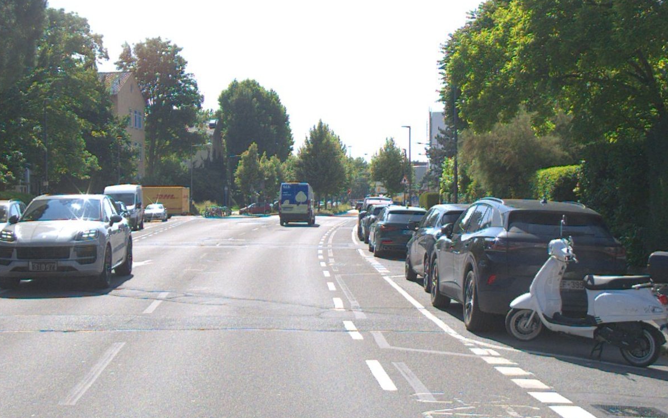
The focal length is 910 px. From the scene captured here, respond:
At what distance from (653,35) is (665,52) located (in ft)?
1.86

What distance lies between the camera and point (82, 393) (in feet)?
23.8

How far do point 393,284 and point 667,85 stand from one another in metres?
7.43

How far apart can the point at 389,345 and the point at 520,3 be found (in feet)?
33.3

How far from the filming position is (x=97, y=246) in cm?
1663

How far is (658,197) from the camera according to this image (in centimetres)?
1813

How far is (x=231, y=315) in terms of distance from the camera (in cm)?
1245

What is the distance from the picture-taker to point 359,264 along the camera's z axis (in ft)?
75.5

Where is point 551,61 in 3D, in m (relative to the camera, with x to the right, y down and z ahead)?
(4.43, -2.88, 18.90)

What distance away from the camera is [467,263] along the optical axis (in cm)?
1100

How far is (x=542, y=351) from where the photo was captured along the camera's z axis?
987 cm

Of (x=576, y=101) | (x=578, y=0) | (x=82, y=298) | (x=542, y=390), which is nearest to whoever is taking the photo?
(x=542, y=390)

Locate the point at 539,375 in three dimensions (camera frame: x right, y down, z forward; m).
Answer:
(1.85, 1.43, 8.37)

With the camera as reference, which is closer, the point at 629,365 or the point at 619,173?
the point at 629,365

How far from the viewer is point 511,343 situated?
34.0 feet

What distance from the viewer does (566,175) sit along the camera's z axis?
2558 cm

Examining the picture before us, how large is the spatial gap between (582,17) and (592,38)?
45cm

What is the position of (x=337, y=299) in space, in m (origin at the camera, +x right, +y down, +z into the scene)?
(0.06, 1.39, 14.76)

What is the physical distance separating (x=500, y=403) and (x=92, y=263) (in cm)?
1088

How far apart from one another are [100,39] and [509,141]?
34.7 meters

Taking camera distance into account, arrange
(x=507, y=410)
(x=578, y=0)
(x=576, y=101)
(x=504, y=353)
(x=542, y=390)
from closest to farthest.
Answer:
(x=507, y=410), (x=542, y=390), (x=504, y=353), (x=578, y=0), (x=576, y=101)

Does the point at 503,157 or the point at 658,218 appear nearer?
the point at 658,218

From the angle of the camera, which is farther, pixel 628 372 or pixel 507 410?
pixel 628 372
